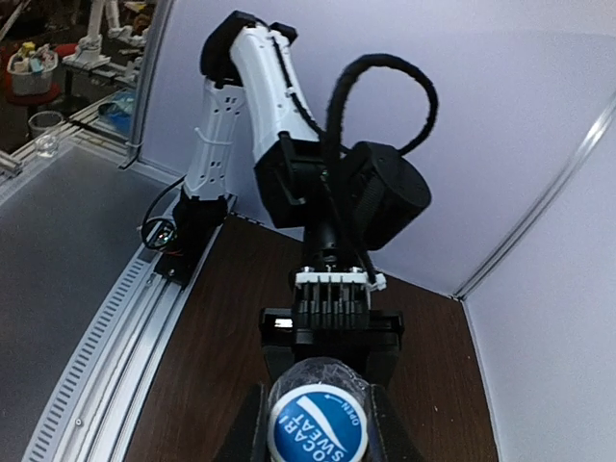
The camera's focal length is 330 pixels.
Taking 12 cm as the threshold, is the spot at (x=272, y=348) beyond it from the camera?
Yes.
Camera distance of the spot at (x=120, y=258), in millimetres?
530
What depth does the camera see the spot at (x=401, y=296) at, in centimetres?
78.9
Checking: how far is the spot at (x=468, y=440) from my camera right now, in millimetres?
526
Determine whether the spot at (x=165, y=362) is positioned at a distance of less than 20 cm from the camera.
No.
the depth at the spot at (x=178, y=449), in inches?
13.7
